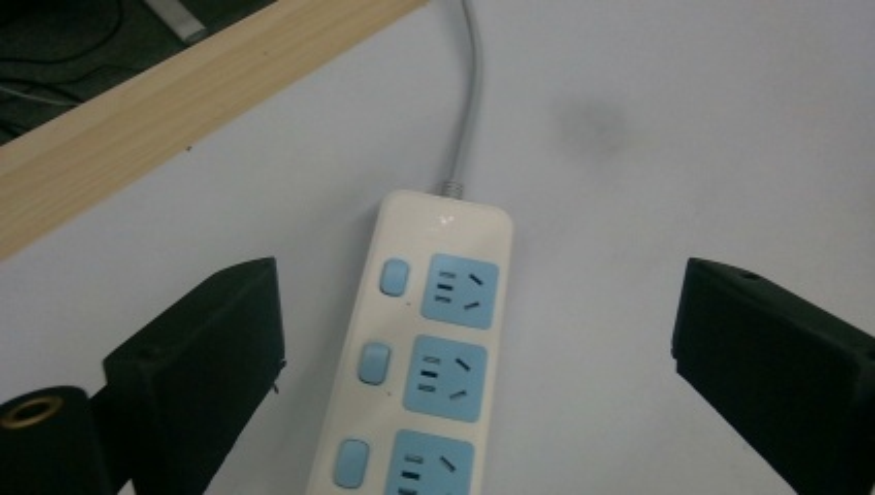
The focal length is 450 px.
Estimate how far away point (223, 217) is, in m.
0.256
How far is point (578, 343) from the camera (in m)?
0.244
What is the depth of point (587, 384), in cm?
23.5
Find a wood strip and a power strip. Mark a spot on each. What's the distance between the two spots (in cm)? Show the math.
Wood strip: pixel (77, 159), depth ≈ 29.0 cm
Power strip: pixel (405, 430), depth ≈ 19.1 cm
Gap in the image plane ≈ 26.0 cm
Depth gap = 29.0 − 19.1 = 9.9 cm
Straight-line distance = √(gap in the image plane² + depth gap²) = √(26.0² + 9.9²) = 27.8 cm
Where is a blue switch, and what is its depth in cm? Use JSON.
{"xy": [351, 467], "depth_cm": 18.4}
